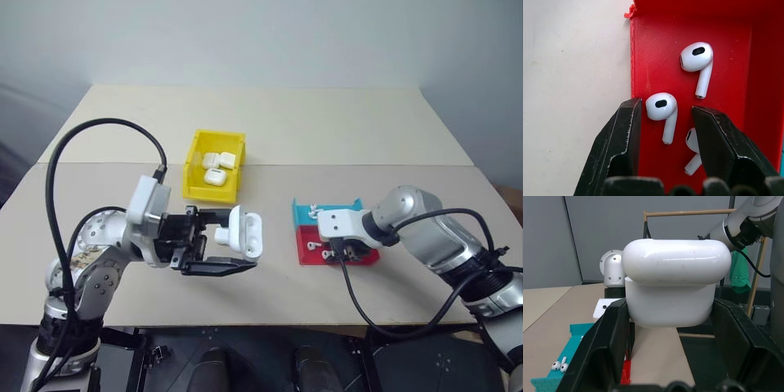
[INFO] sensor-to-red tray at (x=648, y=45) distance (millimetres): 101
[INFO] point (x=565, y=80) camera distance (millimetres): 103
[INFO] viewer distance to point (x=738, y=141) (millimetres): 66
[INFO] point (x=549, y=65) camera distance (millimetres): 101
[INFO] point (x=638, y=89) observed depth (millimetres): 105
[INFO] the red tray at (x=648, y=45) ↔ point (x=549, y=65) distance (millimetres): 57
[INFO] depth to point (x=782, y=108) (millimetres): 78
